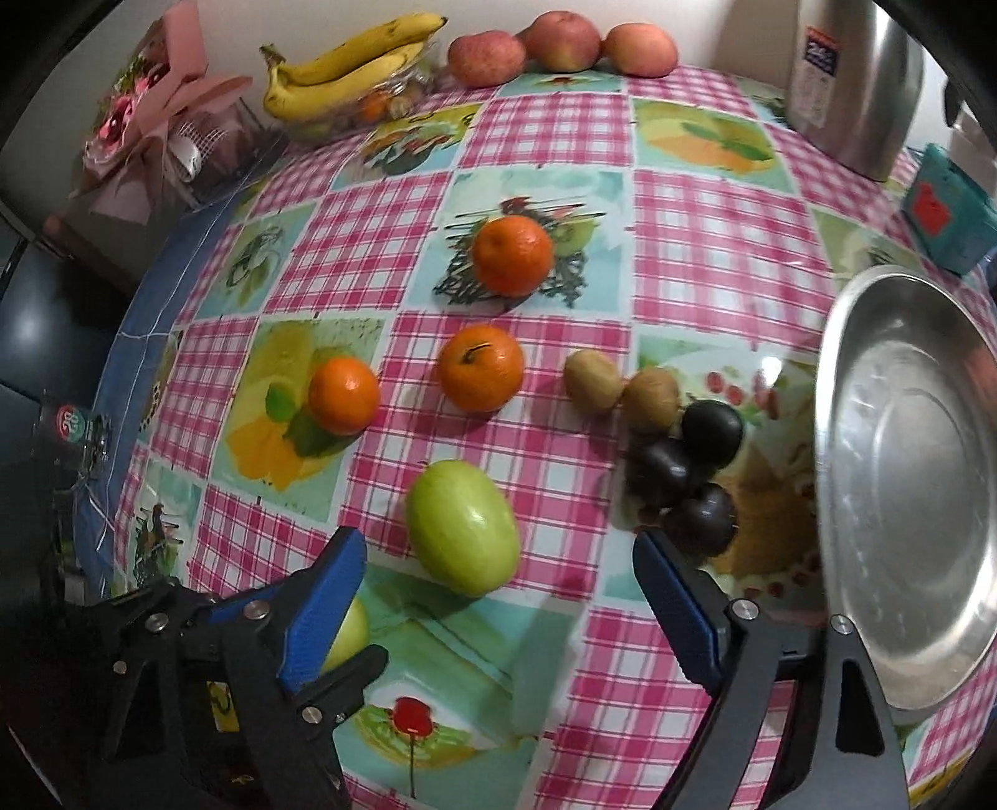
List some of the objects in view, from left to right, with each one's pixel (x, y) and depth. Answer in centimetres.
green fruit: [462, 529]; 12.1 cm
black plum: [660, 471]; 12.6 cm
black plum: [703, 525]; 11.7 cm
black plum: [713, 431]; 12.2 cm

